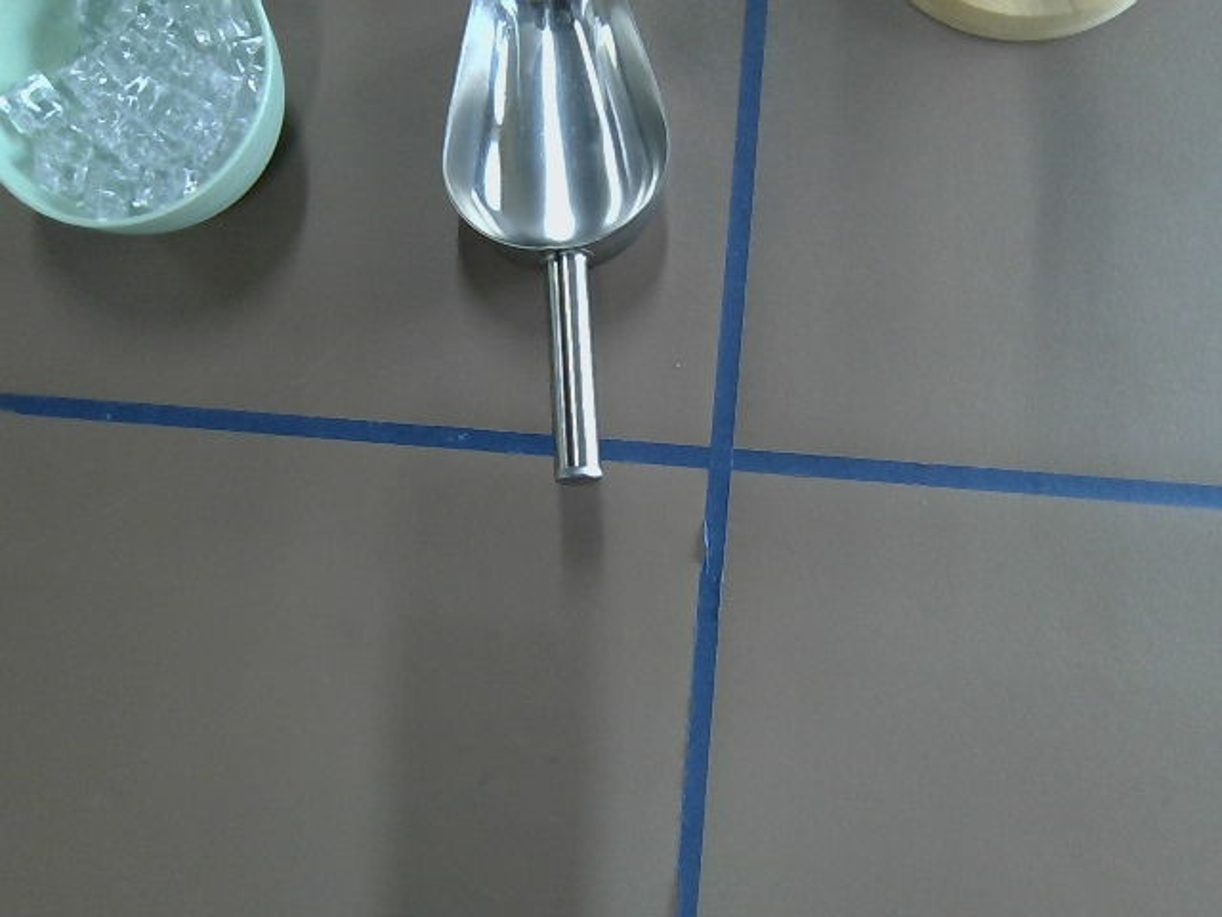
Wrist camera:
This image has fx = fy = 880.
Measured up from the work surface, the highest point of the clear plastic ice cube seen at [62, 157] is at 4.1 centimetres.
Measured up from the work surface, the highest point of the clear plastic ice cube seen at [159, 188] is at 4.3 centimetres.
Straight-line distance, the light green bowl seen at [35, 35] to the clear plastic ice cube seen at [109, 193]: 8.5 centimetres.
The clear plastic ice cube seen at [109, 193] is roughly 2.2 centimetres across.
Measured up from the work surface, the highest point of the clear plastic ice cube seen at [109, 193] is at 4.2 centimetres.
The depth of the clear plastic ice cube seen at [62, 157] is 38.8 centimetres.
